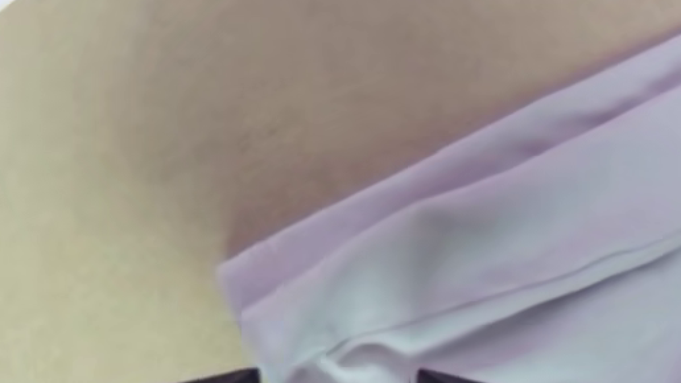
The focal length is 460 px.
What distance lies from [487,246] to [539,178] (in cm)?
3.6

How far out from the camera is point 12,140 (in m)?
0.15

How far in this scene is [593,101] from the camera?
0.17m

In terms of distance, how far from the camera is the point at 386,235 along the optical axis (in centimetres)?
14.3

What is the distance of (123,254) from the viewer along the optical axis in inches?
5.71

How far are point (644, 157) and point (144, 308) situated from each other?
208mm

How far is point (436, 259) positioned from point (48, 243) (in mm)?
139

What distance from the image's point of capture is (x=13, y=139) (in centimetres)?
15.3

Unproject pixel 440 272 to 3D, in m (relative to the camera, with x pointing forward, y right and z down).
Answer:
(0.141, 0.032, 0.025)

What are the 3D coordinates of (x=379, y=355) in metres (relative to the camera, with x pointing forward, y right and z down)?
(0.133, 0.012, 0.050)

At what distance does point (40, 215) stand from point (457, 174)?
6.12 inches

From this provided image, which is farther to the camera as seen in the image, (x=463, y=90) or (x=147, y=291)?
(x=463, y=90)

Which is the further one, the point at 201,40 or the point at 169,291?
the point at 201,40

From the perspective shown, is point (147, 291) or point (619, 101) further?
point (619, 101)

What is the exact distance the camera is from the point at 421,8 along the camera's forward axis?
0.581 feet

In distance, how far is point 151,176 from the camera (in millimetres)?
152

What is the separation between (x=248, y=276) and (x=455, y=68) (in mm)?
110

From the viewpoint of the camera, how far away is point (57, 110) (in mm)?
157

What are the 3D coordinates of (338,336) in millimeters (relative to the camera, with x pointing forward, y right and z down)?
(135, -1, 44)

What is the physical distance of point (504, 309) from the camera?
144 mm

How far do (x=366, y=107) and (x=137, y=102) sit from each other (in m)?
0.09
